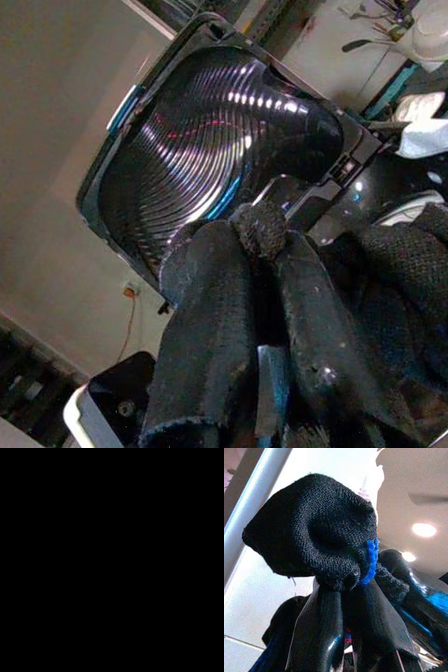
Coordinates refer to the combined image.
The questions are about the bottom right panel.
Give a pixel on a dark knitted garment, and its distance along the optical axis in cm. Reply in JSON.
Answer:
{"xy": [317, 541], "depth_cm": 6.7}

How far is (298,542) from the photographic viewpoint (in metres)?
0.061

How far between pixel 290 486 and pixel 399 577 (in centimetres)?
6.7

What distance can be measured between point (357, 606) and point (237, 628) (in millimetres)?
329

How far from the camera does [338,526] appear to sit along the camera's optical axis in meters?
0.066

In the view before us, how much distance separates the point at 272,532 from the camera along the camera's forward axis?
2.60 inches

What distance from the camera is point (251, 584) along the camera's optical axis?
326 mm

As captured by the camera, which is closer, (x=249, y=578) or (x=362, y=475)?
(x=249, y=578)

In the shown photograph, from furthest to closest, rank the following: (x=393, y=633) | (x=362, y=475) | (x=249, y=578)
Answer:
(x=362, y=475)
(x=249, y=578)
(x=393, y=633)

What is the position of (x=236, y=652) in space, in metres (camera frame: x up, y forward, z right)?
(-0.165, 0.325, -0.177)

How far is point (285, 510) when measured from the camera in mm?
63

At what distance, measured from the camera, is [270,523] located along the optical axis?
0.067 metres

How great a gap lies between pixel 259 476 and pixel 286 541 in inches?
13.12

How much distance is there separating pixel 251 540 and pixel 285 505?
0.072ft

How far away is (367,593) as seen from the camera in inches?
2.74

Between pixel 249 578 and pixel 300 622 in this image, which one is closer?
pixel 300 622

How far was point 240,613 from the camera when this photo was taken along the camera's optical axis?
32.3cm

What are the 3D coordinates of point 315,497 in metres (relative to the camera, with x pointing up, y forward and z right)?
(0.021, 0.064, -0.007)
